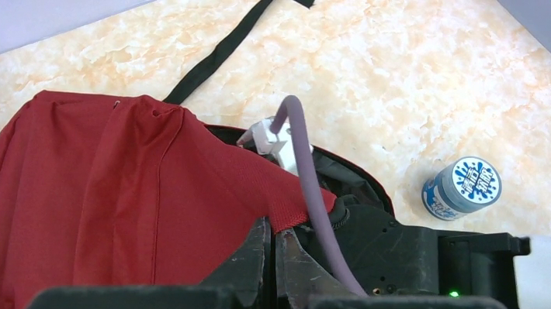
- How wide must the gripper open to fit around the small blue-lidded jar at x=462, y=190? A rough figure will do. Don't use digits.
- six centimetres
